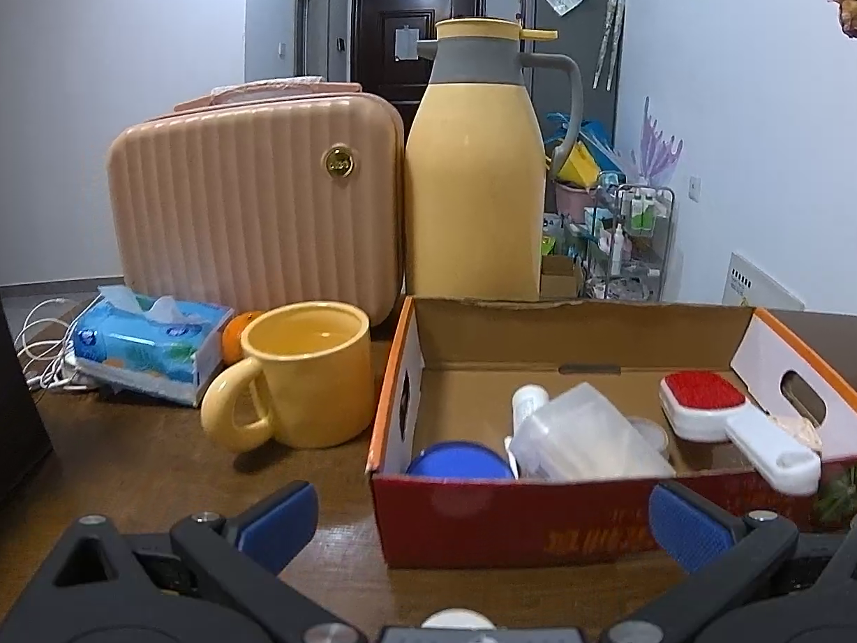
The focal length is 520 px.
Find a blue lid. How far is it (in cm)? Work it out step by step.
Location: (460, 461)
Edge pixels: (414, 458), (506, 462)
Size in pixels = sqrt((506 - 414)**2 + (462 - 458)**2) = 92 px
Physical size ~ 5.5 cm
Distance from the camera = focal length * physical size / size in pixels = 520 * 5.5 / 92 = 31.1 cm
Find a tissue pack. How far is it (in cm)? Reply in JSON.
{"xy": [146, 338], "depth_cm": 36.6}
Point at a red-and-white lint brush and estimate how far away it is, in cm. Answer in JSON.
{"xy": [704, 408], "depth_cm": 31.3}
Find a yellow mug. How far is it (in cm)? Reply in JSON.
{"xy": [310, 373], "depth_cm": 33.1}
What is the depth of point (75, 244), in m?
2.453
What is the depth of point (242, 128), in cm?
39.8
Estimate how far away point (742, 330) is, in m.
0.460
